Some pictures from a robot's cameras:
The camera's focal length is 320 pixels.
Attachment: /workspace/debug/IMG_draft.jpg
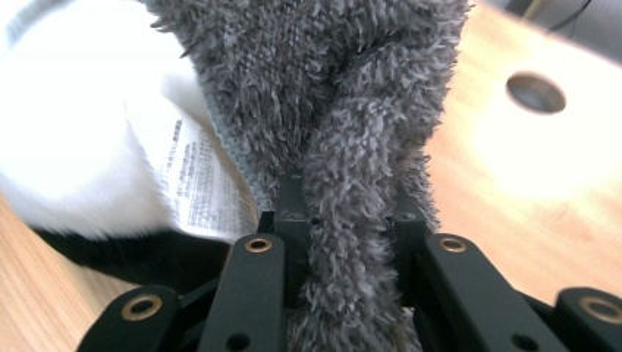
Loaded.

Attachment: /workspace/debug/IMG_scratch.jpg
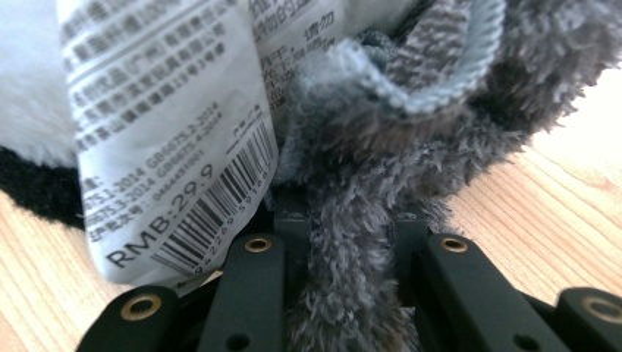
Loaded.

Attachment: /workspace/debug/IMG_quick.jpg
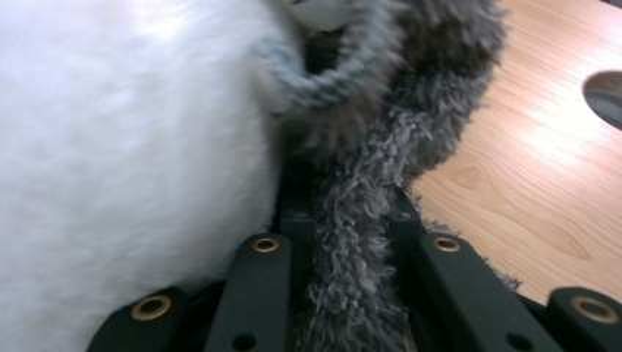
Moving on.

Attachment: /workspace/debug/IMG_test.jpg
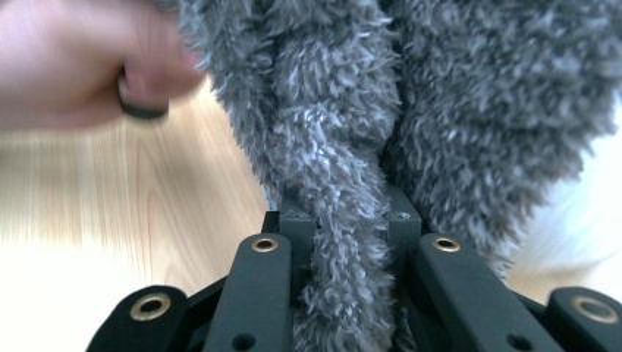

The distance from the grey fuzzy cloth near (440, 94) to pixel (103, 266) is 20.5 centimeters.
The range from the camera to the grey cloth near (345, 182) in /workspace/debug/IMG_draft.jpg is 7.8 centimeters.
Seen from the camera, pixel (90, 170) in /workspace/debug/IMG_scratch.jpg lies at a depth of 5.7 centimeters.
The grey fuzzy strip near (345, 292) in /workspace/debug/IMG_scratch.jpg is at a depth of 7.1 centimeters.
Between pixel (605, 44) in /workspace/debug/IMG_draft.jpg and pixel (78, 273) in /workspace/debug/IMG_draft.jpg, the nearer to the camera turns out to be pixel (78, 273) in /workspace/debug/IMG_draft.jpg.
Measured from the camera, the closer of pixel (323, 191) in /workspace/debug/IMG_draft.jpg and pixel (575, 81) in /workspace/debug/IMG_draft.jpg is pixel (323, 191) in /workspace/debug/IMG_draft.jpg.
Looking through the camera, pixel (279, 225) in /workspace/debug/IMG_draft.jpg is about 7.6 centimeters away.
